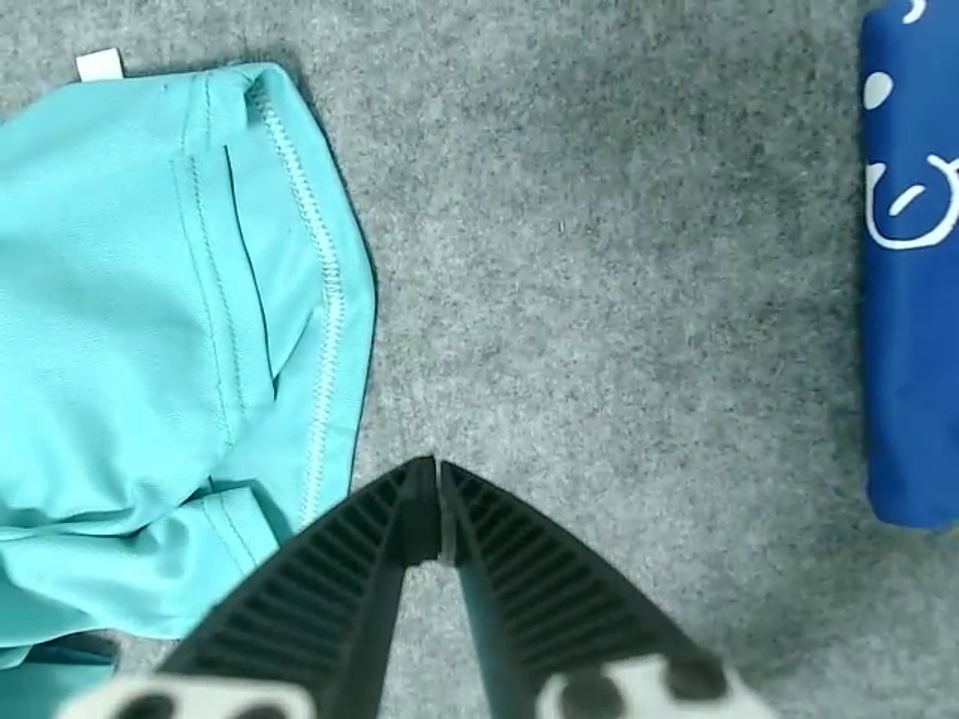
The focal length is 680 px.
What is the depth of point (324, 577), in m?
0.099
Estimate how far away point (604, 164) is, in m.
0.193
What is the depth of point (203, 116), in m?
0.182
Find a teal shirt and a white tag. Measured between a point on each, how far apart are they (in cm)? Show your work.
Teal shirt: pixel (188, 280), depth ≈ 19.7 cm
White tag: pixel (98, 66), depth ≈ 18.3 cm
Difference in the image plane ≈ 5.9 cm
Depth difference = 19.7 - 18.3 = 1.4 cm
Straight-line distance = √(difference in the image plane² + depth difference²) = √(5.9² + 1.4²) = 6.1 cm
